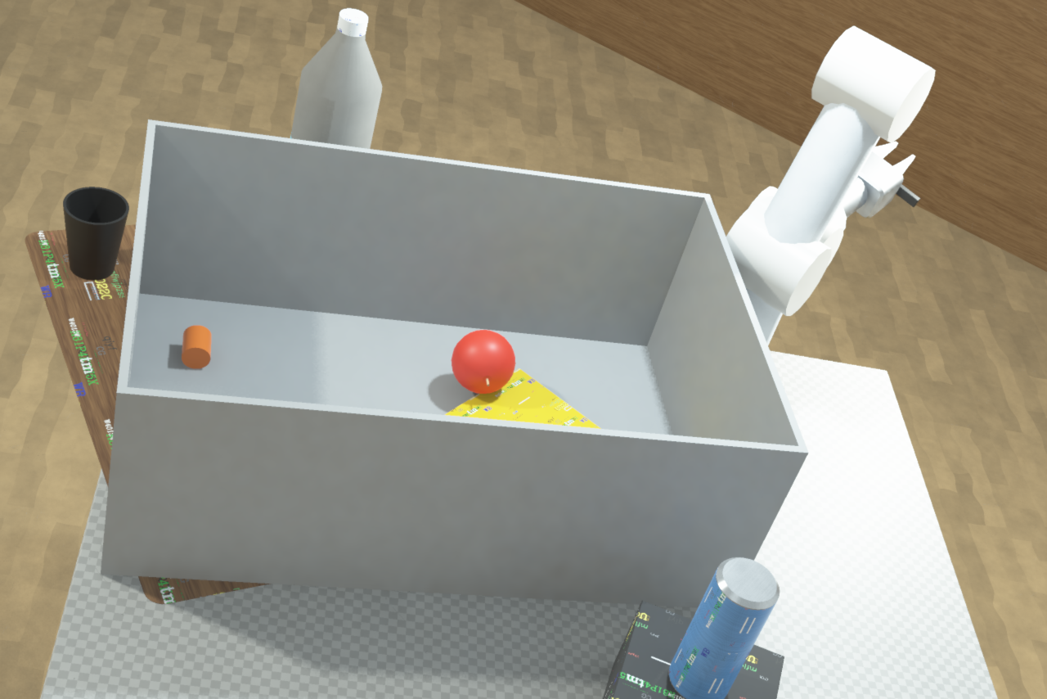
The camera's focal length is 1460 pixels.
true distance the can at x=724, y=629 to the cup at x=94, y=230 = 0.79 m.
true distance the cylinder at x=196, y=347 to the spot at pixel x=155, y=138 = 0.21 m.
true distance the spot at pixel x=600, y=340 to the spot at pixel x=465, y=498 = 0.47 m.
